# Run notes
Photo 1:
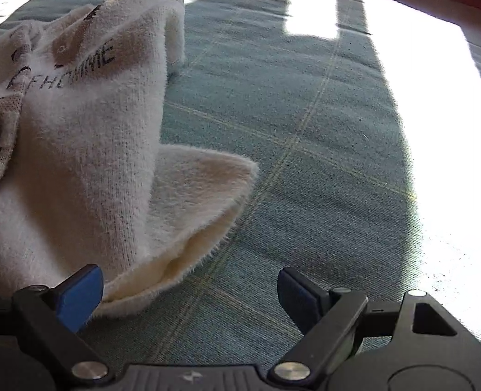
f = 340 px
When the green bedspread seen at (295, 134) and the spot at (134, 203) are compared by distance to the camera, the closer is the spot at (134, 203).
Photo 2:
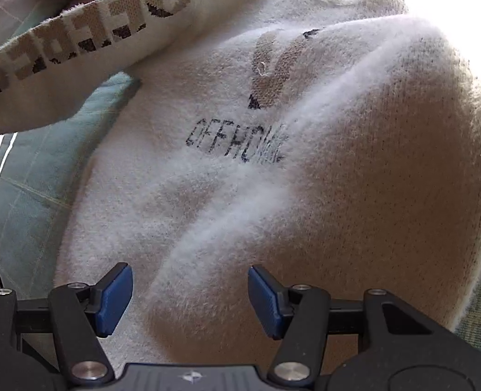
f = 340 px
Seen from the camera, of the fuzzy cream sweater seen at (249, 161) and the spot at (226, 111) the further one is the spot at (226, 111).
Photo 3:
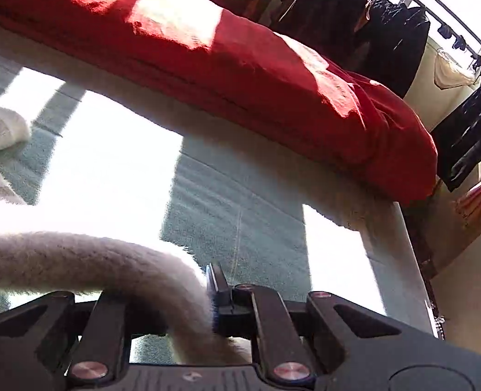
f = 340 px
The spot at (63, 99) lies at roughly 48 cm from the camera.
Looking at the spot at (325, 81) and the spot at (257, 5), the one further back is the spot at (257, 5).
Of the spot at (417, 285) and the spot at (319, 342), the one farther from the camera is the spot at (417, 285).
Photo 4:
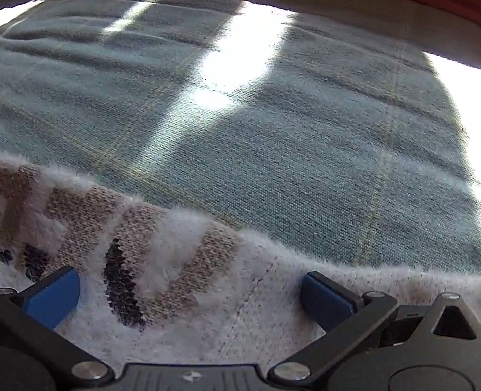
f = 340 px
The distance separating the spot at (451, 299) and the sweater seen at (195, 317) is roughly 10 cm.
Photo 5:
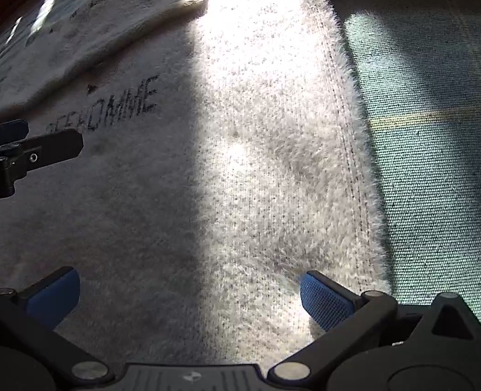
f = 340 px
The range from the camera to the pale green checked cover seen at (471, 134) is 15 cm.
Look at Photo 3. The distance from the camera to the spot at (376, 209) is 77 cm.
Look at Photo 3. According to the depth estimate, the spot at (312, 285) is 46 cm from the camera.
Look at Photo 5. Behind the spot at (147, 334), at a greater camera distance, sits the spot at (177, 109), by 5 cm.
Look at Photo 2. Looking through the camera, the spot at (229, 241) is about 22 cm away.
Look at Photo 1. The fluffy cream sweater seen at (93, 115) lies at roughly 26 cm from the camera.
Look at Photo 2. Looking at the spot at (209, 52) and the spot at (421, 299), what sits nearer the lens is the spot at (421, 299).
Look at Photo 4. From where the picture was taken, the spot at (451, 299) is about 8 cm away.
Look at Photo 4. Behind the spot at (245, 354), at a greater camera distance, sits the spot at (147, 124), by 10 cm.
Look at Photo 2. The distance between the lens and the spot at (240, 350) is 20 cm.
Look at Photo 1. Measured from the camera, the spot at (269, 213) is 28 cm away.
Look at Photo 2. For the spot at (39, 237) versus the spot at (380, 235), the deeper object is the spot at (39, 237).
